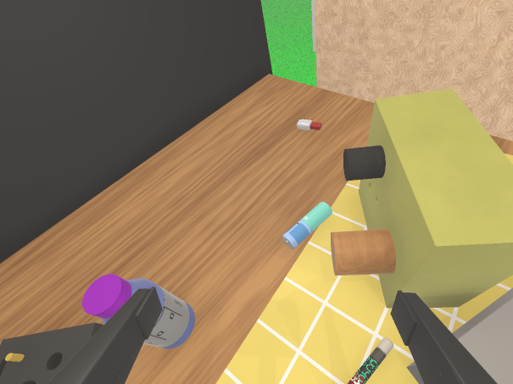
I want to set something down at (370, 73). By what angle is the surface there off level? Approximately 90°
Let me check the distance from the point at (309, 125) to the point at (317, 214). Approximately 7.5 inches
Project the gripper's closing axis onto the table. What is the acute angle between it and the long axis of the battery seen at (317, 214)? Approximately 42°
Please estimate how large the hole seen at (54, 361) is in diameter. Approximately 0.6 inches
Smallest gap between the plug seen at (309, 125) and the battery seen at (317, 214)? Approximately 6.4 inches
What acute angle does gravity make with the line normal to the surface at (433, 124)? Approximately 0°
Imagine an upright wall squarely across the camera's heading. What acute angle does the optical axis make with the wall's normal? Approximately 49°
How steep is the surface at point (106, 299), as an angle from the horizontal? Approximately 0°
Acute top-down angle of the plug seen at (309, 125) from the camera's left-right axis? Approximately 27°
